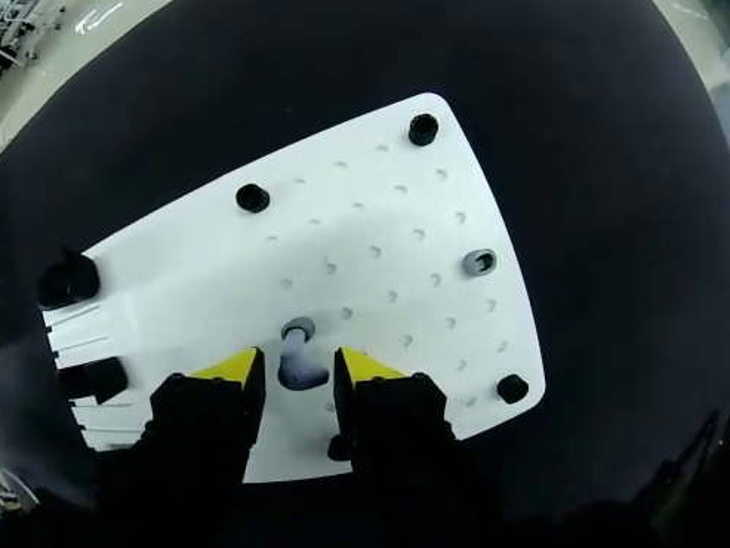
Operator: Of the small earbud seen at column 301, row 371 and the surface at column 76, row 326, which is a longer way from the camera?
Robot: the surface at column 76, row 326
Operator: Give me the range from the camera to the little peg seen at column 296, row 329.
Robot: about 12.8 cm
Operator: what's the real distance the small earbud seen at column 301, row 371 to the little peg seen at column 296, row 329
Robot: about 3.1 cm
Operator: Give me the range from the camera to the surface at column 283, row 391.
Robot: about 13.5 cm
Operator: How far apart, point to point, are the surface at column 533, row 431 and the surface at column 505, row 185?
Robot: about 12.8 cm
